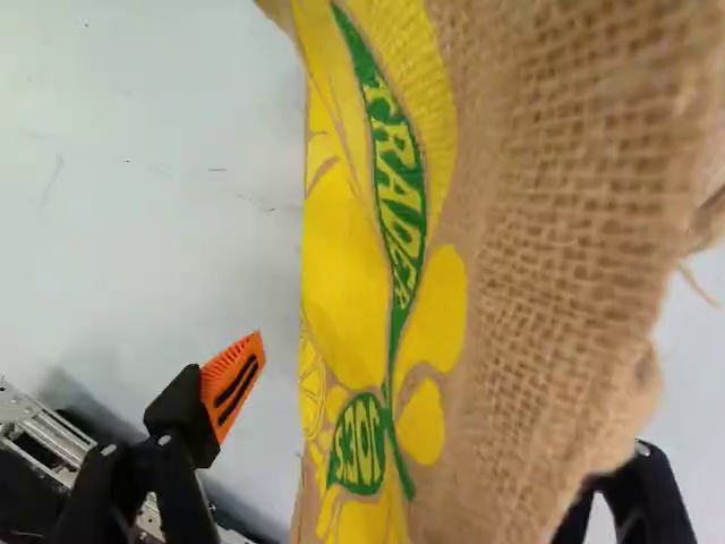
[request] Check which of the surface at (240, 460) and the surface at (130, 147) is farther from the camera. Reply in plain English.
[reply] The surface at (240, 460), it's more distant.
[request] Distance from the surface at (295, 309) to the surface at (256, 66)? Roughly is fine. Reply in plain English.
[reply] Approximately 27 cm.
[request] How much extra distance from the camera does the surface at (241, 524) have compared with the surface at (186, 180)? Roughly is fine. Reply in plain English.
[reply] 15 cm.
